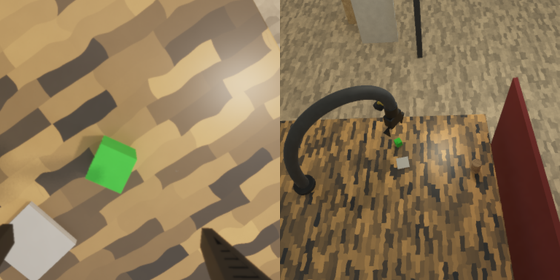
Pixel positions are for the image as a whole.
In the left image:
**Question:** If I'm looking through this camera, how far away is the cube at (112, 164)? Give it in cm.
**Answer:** I'd estimate 19.4 cm.

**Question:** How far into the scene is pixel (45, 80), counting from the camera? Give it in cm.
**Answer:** Depth: 20.5 cm.

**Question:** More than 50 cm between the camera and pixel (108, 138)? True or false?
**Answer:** False

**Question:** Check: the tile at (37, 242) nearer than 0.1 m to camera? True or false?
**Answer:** False

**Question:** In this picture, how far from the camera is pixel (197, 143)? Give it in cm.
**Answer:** Depth: 22.4 cm.

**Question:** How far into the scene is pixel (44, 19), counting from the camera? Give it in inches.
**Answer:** Roughly 7.6 in.

